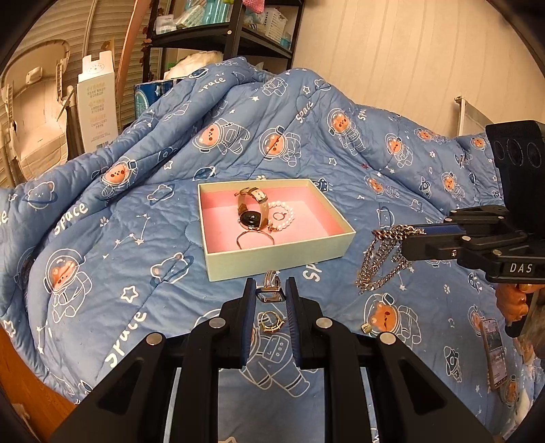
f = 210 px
1. In terms of distance to the camera, which is greater: the watch at x=254, y=220 or the box at x=294, y=246?
The watch
2. narrower than 0.4 m, the box at x=294, y=246?
Yes
3. Find the depth of the blue astronaut quilt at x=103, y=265. [m] A rough figure will do.
About 0.20 m
